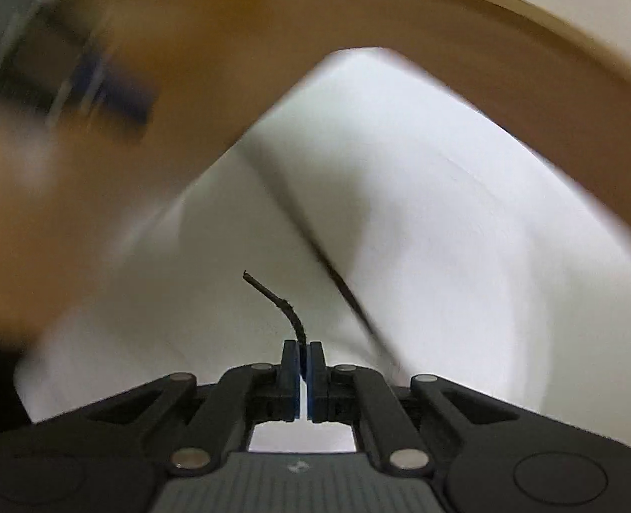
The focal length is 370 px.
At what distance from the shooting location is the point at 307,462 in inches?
2.19

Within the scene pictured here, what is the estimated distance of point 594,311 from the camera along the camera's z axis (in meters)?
0.189

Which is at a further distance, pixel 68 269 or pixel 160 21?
pixel 160 21

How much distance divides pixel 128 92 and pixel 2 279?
1.264 metres

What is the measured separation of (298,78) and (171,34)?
0.636 meters

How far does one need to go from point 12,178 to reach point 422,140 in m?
1.518

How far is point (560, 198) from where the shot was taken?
0.697ft

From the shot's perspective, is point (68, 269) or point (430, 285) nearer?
point (430, 285)

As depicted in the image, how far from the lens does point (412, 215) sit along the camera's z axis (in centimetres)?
21.9

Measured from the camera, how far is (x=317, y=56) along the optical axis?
107.7 cm

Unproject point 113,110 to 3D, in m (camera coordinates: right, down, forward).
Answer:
(-0.104, -0.077, 0.163)

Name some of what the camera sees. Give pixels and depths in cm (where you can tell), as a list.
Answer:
- white counter (448,225): 21.5 cm
- dark shoelace (294,313)

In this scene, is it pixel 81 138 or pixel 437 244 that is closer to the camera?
pixel 437 244

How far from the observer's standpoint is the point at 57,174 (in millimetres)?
1081

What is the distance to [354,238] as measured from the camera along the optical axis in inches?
8.62

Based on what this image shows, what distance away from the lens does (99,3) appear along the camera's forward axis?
1.434 metres

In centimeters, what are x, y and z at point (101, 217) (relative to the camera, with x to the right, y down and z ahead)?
(-65.7, -12.4, 100.9)

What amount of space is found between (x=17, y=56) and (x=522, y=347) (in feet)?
1.011
